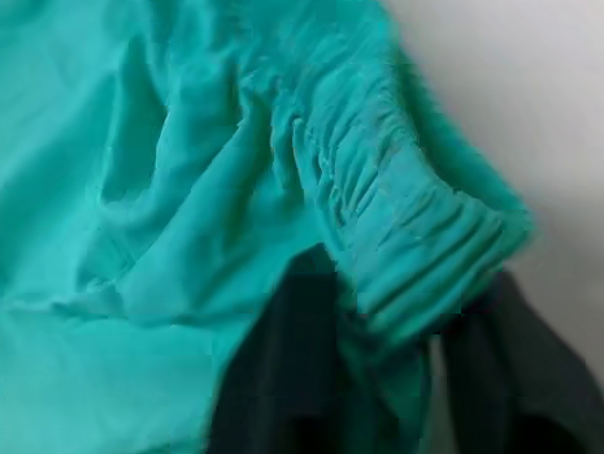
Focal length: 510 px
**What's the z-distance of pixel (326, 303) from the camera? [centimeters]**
~6.8cm.

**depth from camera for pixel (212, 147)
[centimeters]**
~11.4cm.

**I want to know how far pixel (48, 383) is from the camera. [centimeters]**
~13.0cm.

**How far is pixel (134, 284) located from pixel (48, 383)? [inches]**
~1.5in.

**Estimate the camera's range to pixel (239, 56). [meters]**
~0.111m.

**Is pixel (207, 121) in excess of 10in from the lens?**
Nope.

